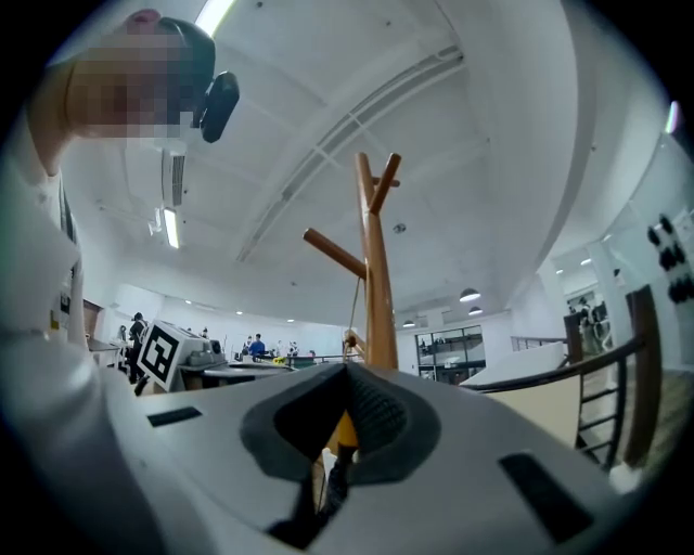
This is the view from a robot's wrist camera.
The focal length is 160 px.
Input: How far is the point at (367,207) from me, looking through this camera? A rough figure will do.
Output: About 25cm
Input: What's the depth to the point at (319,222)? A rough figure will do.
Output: About 316cm
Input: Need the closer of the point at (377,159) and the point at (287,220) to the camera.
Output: The point at (377,159)
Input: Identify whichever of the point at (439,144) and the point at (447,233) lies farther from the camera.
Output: The point at (447,233)
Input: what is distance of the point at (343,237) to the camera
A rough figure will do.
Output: About 363cm
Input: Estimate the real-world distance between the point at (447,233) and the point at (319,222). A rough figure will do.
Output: About 286cm
